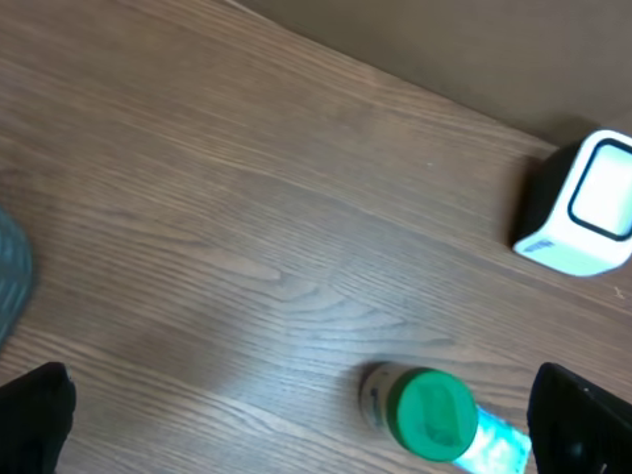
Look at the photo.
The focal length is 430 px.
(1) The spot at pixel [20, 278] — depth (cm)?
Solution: It's roughly 29.9 centimetres from the lens.
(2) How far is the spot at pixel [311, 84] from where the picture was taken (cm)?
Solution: It's about 45.9 centimetres away.
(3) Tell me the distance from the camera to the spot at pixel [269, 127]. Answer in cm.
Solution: Depth: 43.7 centimetres.
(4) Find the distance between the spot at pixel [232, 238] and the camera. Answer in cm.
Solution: Around 40.3 centimetres.
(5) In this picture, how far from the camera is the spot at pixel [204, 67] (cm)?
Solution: 43.5 centimetres.
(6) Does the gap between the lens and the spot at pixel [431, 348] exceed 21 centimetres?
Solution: yes
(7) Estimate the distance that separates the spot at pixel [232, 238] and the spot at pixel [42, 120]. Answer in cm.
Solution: Just about 21.3 centimetres.
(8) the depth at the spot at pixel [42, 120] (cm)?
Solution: The depth is 38.5 centimetres.
